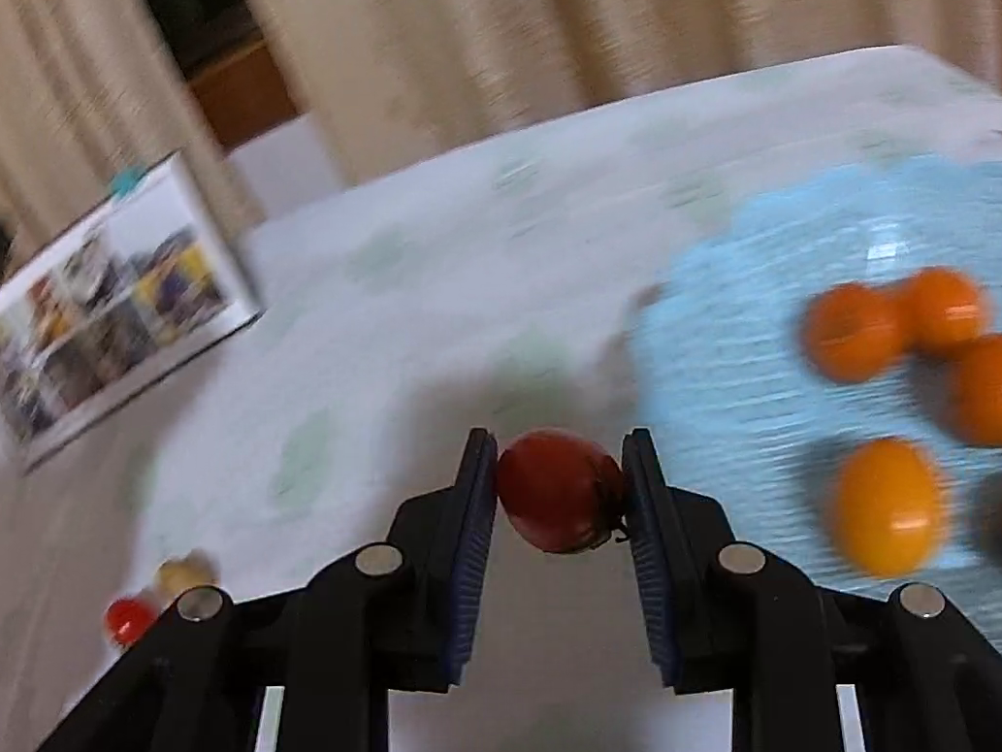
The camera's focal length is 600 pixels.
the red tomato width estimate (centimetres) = 2.5
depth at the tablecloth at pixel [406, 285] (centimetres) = 37.6
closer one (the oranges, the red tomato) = red tomato
